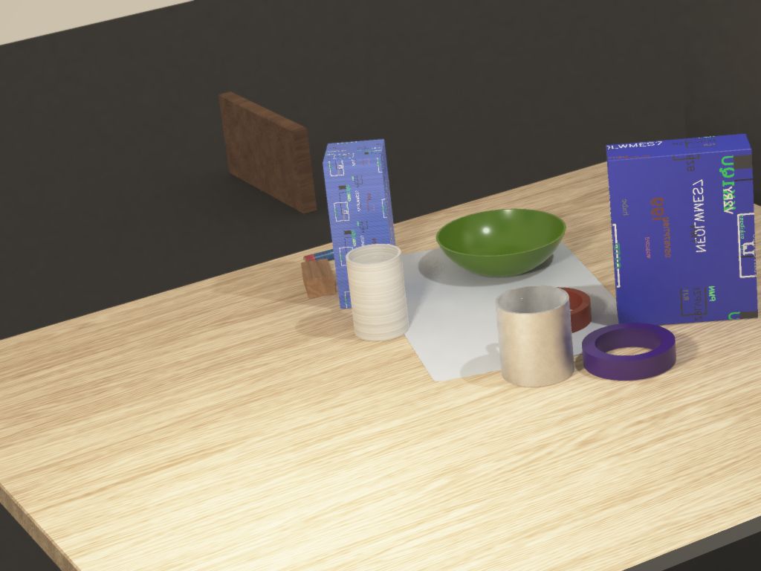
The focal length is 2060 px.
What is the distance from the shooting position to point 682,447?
2.138 m

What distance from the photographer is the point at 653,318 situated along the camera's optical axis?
7.958 ft

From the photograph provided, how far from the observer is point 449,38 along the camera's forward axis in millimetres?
6398

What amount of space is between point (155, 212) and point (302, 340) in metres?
2.728

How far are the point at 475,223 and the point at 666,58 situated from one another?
3.373 meters

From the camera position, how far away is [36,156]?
5.713 m

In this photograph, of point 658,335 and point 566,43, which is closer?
point 658,335

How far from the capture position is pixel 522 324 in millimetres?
2283

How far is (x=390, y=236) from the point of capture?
8.373 ft

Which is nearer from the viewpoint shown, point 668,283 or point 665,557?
point 665,557

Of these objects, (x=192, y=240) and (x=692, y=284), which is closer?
(x=692, y=284)

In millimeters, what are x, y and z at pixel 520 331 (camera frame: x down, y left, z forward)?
(52, -155, 2287)

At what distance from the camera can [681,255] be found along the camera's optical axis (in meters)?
2.394

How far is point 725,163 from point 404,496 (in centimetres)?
56.7

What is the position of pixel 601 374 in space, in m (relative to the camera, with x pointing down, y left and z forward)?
(0.099, -0.248, 2.310)

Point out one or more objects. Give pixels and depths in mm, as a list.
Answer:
- box (683, 230): 2382 mm
- bowl (502, 241): 2701 mm

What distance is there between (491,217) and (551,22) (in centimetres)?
382.4

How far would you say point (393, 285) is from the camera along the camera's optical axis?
8.049ft
